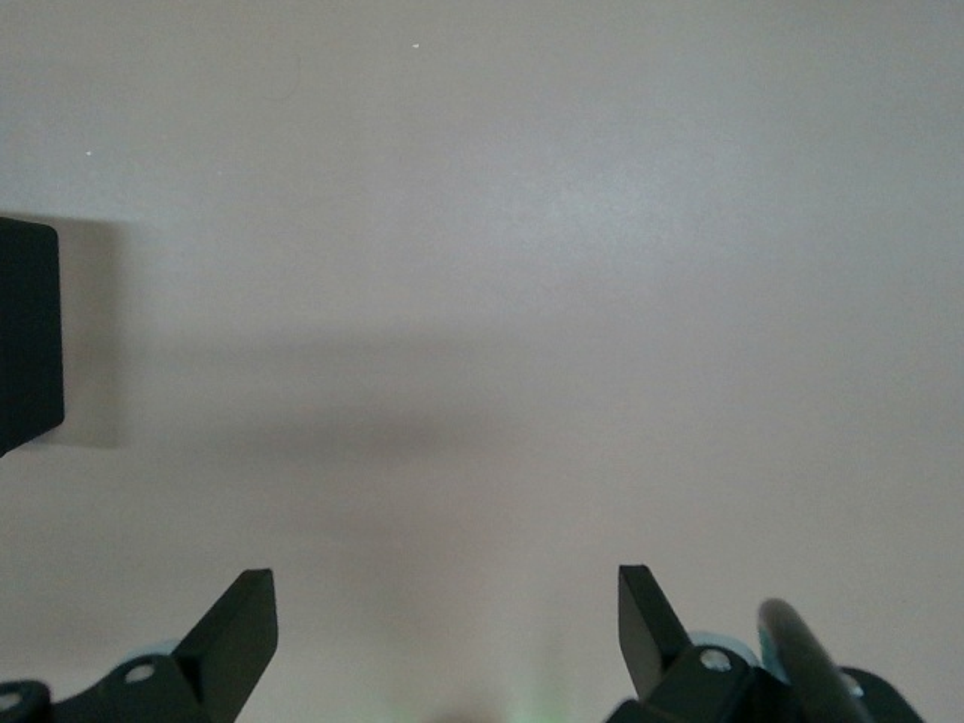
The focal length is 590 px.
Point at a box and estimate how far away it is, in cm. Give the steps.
Position in the image: (27, 333)
Endpoints: (32, 223), (32, 439)
Span in the image = 439 - 223 = 216 px
True span ≈ 21.5 cm
Depth = focal length * true span / span in the image = 590 * 21.5 / 216 = 58.7 cm
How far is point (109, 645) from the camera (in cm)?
70.2
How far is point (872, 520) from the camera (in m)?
0.65
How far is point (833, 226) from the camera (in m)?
0.59
